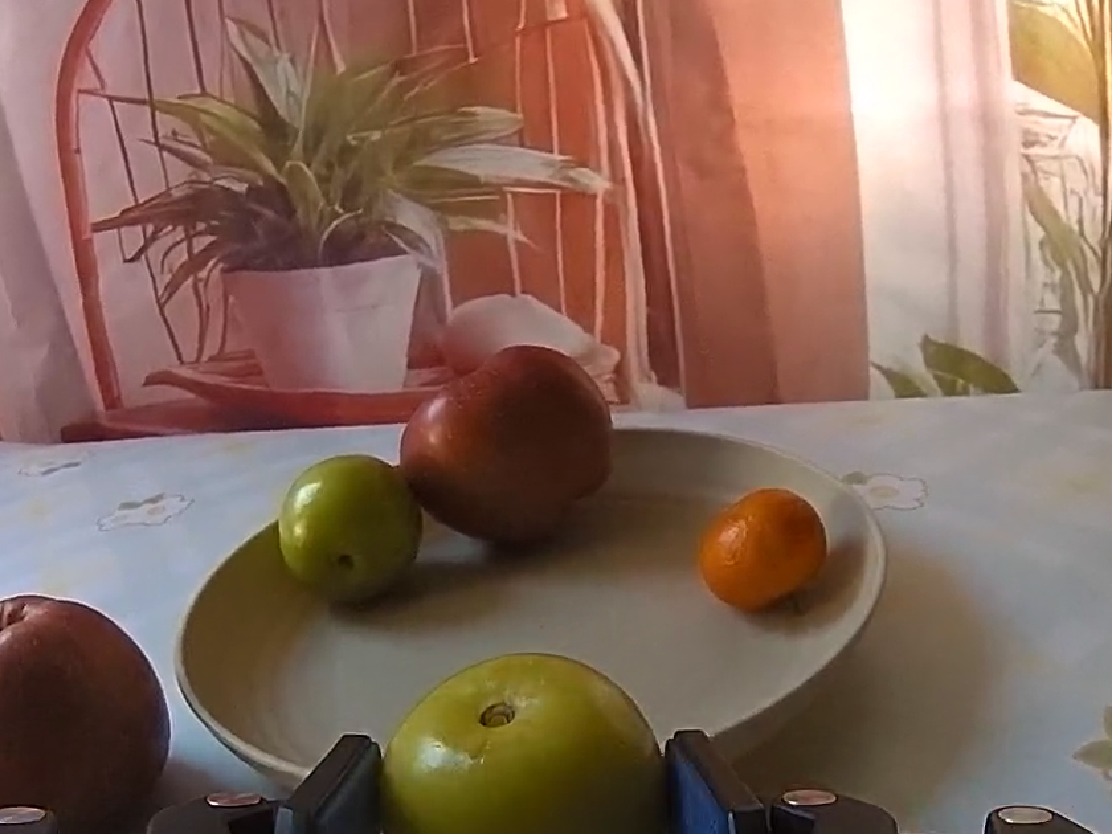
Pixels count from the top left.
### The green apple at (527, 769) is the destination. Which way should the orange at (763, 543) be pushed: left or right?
left

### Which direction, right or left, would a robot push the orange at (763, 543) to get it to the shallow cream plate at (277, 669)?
left

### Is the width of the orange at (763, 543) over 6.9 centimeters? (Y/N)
N

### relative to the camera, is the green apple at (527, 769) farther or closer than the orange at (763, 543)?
closer

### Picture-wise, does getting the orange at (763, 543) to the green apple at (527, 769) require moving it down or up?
down

